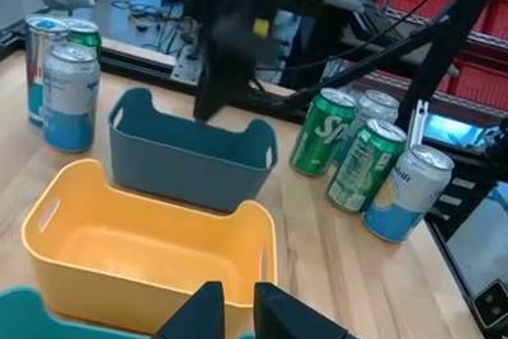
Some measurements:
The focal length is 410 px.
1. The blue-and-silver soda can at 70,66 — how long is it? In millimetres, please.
129 mm
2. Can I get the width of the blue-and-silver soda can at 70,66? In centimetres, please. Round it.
6 cm
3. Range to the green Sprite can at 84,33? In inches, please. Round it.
21 in
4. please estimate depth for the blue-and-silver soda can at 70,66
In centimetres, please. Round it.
47 cm
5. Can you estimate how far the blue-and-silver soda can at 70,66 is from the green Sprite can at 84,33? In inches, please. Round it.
4 in
